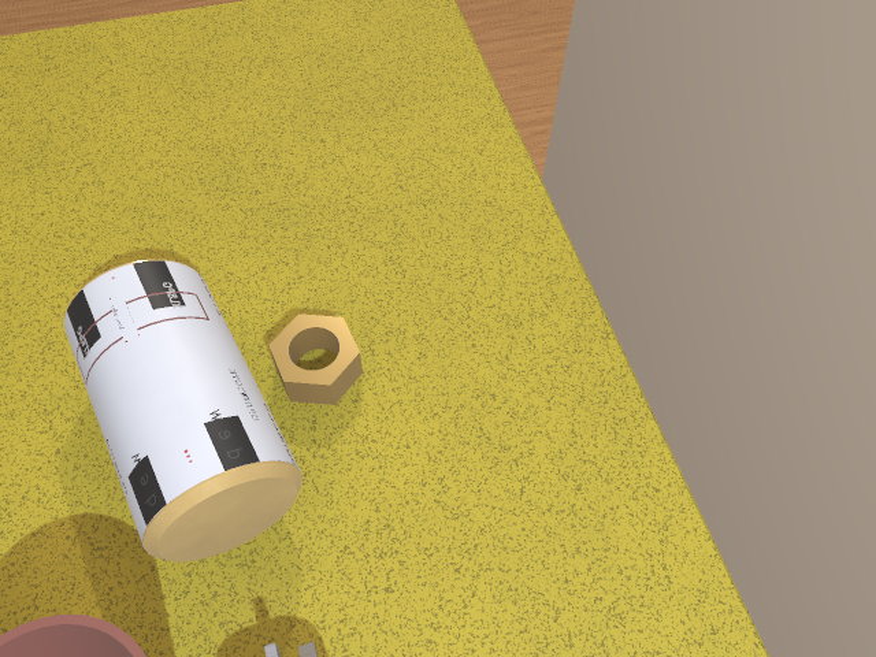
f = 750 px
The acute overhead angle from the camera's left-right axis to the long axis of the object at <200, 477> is 60°.
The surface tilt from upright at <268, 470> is 30°.
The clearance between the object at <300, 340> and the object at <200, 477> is 1.4 centimetres.
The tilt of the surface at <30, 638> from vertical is 10°.
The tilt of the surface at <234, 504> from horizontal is 90°.
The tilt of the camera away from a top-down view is 33°.
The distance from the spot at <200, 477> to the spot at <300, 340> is 10.8 centimetres.
